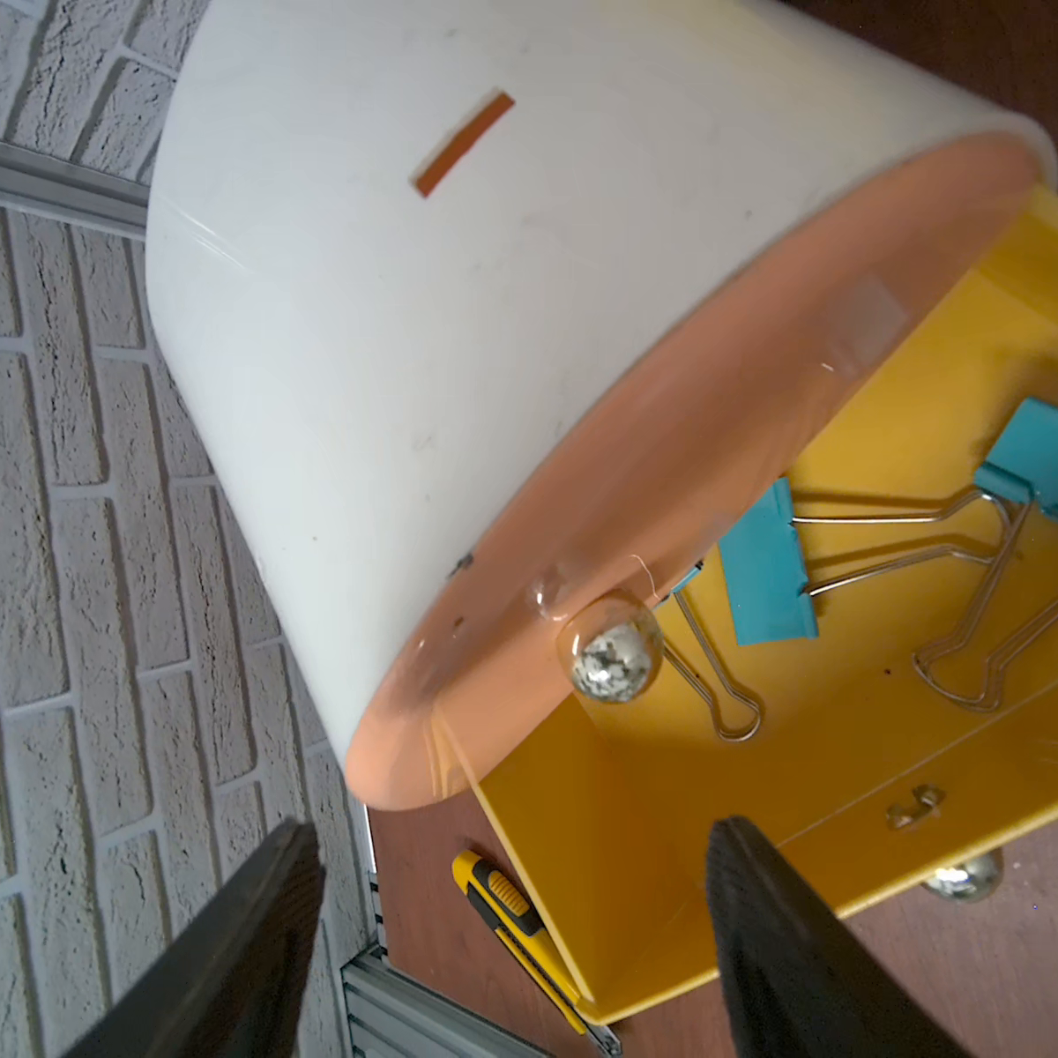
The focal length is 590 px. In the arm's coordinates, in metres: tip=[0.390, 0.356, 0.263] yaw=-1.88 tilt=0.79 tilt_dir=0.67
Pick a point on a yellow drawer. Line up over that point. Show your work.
Yellow drawer: at (817, 769)
Going straight down, the gripper lands at: (794, 656)
Error right in the image ~ 0.008 m
Error up in the image ~ -0.036 m
Image right, in the arm's axes = (cos(yaw), sin(yaw)) = (cos(-1.88), sin(-1.88)) = (-0.304, -0.953)
Image up, in the arm's axes = (-sin(yaw), cos(yaw)) = (0.953, -0.304)
Move = error right * image right + error up * image up = 0.008 * (-0.304, -0.953) + (-0.036) * (0.953, -0.304) = (-0.037, 0.003) m
Goal = tip + move = (0.390, 0.356) + (-0.037, 0.003) = (0.353, 0.359) m
Distance to move = sqrt((-0.037)**2 + 0.003**2) = 0.037 m
Already lined up (within 0.02 m)? 0.037 >= 0.02, so no
